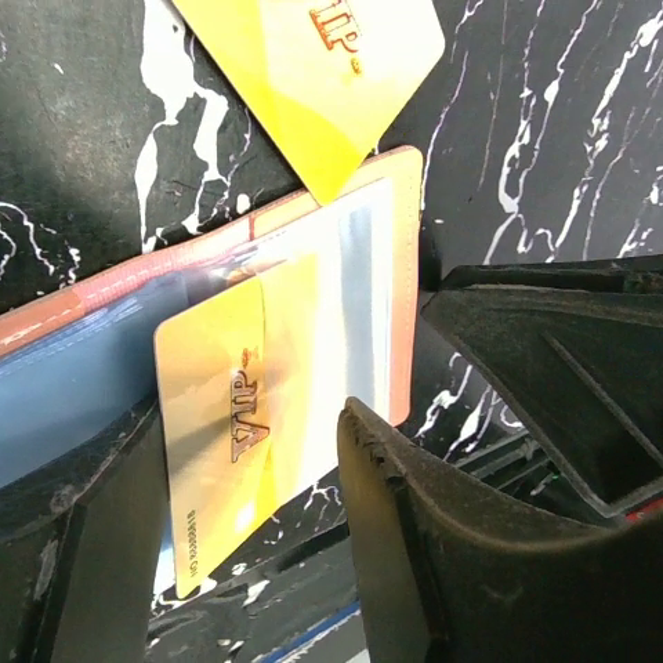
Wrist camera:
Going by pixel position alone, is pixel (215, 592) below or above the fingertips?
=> Below.
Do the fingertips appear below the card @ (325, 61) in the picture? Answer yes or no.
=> Yes.
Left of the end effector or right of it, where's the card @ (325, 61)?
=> right
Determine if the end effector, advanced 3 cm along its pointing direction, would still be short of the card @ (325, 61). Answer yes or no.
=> Yes.
